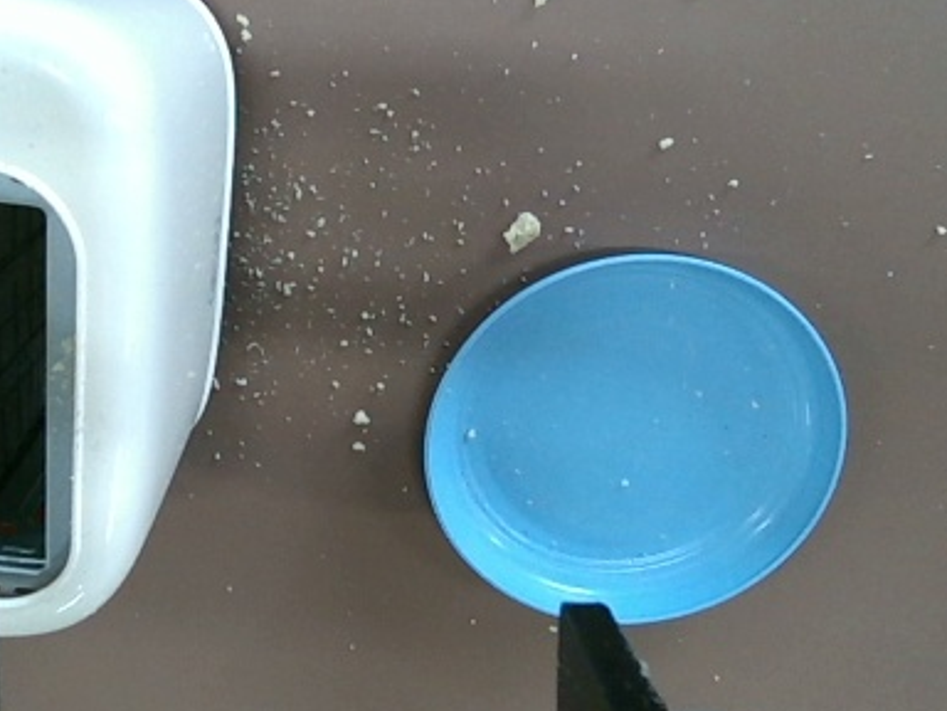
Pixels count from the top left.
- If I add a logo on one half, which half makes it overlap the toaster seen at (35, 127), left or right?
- left
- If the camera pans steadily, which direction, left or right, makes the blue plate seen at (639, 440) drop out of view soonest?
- left
